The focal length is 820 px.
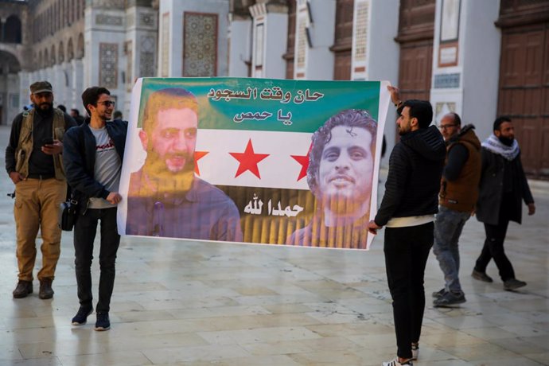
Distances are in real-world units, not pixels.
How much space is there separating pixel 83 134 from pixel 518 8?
35.6ft

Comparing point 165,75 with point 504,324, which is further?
point 165,75

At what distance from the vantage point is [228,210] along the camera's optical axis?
16.3 ft

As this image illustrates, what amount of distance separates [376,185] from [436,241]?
1459mm

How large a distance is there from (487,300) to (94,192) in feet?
10.3

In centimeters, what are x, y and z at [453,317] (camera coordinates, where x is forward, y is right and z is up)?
(567, 124, -93)

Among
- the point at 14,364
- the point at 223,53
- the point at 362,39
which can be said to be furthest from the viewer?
the point at 223,53

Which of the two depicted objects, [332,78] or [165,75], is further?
[165,75]

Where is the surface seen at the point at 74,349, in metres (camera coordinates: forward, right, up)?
(4.60, -1.12, -0.93)

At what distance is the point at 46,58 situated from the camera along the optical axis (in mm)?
48375

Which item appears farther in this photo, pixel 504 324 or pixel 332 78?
pixel 332 78

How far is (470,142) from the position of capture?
594cm

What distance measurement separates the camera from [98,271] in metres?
6.80

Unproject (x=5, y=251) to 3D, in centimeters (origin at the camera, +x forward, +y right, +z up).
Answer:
(768, -252, -64)

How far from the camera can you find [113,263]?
5078mm

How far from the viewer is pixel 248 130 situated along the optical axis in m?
4.98

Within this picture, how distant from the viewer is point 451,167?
19.3 feet

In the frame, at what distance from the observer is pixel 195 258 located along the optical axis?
7.67m

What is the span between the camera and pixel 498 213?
21.8 ft

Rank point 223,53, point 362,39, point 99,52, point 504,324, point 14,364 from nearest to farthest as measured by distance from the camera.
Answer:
point 14,364, point 504,324, point 362,39, point 223,53, point 99,52

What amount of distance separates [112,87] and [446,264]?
86.2 ft

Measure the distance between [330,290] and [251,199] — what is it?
1.76 m

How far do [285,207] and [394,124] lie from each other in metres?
12.8
